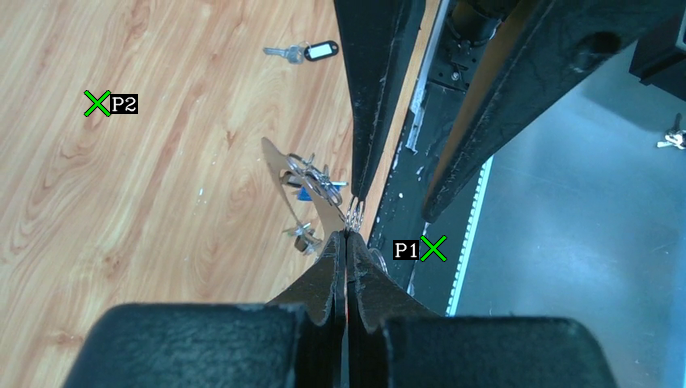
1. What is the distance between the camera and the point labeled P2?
Approx. 41.6 cm.
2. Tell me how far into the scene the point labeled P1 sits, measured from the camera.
Approx. 44.5 cm.
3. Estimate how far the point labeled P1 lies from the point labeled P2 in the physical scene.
Approx. 44.8 cm.
